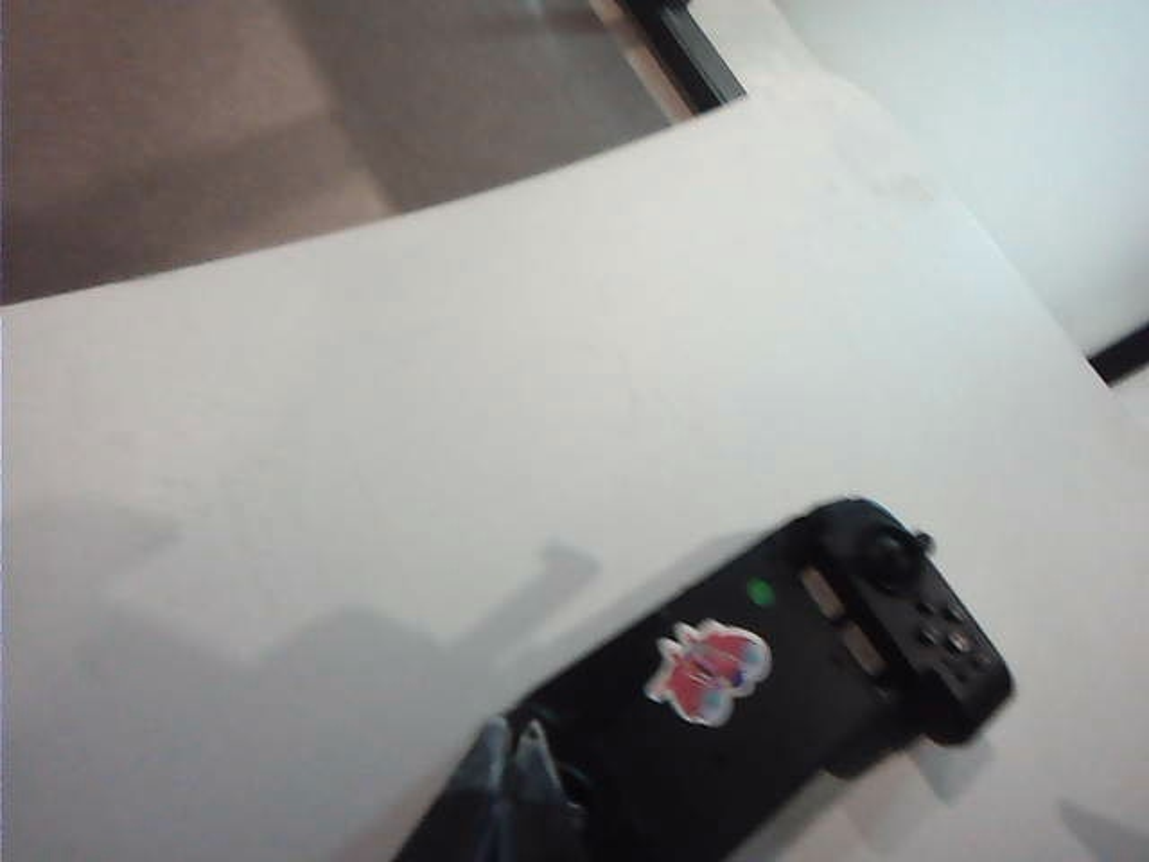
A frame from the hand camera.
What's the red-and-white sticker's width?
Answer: 3.6 cm
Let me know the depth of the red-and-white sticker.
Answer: 30.0 cm
